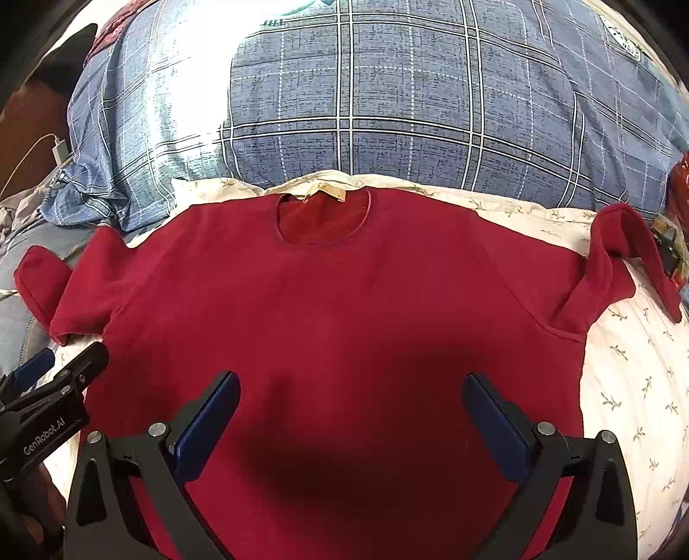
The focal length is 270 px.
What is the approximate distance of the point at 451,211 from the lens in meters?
0.237

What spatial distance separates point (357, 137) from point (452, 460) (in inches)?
12.31

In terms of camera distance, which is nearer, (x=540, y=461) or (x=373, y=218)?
(x=540, y=461)

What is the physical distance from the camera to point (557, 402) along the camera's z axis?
104 mm

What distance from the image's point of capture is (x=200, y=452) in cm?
6.7

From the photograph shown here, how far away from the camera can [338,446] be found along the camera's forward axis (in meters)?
0.115

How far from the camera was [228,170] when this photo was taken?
0.301 meters

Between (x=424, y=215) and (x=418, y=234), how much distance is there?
1.16 inches

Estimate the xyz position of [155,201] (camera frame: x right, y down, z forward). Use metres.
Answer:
(-0.322, -0.153, 0.334)

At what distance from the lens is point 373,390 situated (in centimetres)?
13.3

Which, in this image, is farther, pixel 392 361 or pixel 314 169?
pixel 314 169

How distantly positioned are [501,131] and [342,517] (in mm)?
384

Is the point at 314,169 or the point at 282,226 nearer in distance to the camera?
the point at 282,226

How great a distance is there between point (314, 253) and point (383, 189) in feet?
0.373

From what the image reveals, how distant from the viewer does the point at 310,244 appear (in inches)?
8.50

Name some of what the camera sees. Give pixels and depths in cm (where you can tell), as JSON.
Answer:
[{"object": "big blue plaid pillow", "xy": [409, 99], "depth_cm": 23.8}, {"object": "cream leaf-print cloth", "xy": [633, 388]}]

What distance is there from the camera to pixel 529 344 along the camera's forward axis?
5.26 inches

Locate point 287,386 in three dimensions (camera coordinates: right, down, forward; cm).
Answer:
(-3.4, 5.2, 13.8)
